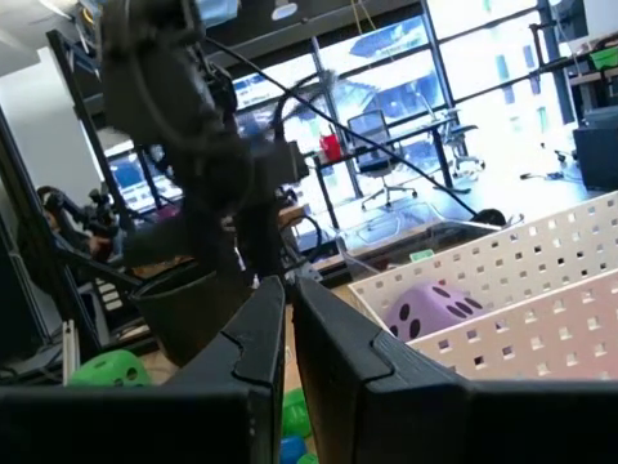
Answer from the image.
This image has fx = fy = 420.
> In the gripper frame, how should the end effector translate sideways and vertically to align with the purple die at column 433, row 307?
The gripper should go 13.5cm right and 12.5cm down.
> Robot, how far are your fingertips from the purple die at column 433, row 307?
roughly 27.7cm
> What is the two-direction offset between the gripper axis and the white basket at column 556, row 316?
Slide 18.6cm right and 9.2cm down.
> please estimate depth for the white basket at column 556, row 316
Around 27.3cm.
